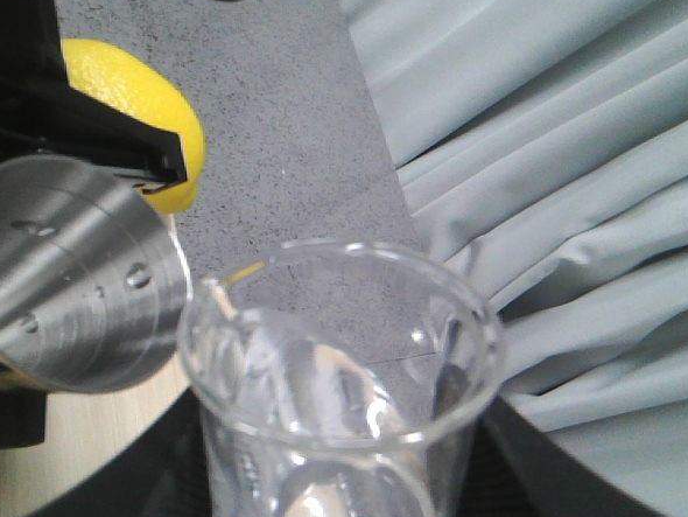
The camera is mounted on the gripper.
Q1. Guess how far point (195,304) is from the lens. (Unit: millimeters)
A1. 119 mm

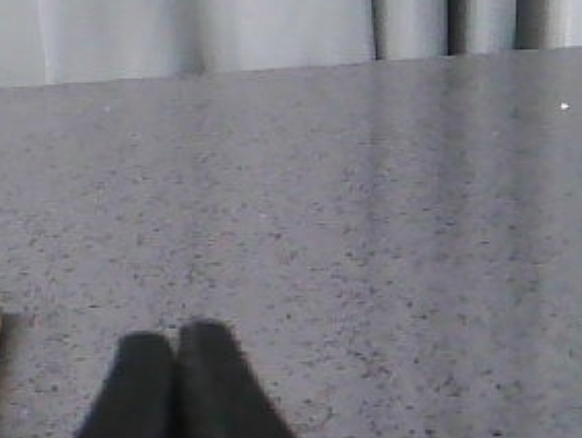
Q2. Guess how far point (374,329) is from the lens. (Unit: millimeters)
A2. 394 mm

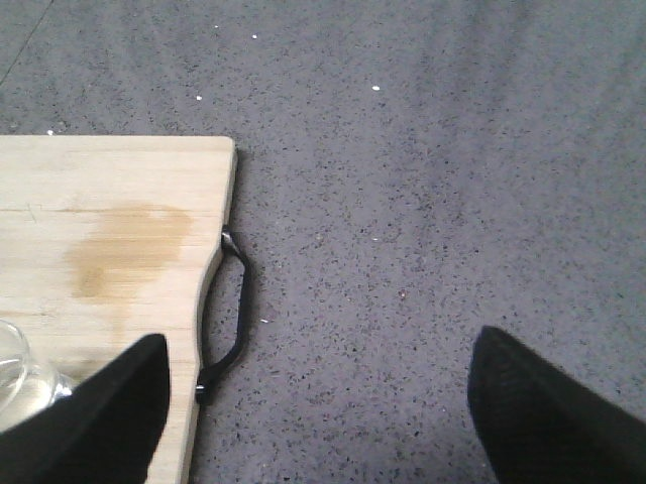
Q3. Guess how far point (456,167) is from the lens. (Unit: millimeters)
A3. 378 mm

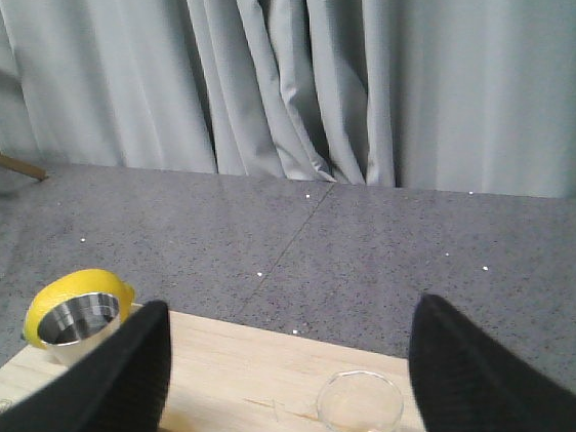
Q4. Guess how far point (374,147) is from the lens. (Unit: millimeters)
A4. 664 mm

